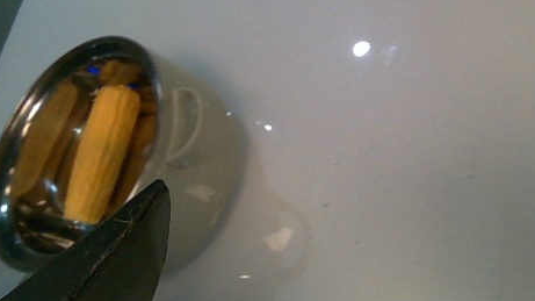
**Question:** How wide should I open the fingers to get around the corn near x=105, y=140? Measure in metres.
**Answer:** It measures about 0.048 metres.

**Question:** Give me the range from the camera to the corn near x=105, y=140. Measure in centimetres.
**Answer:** It's roughly 49.3 centimetres from the lens.

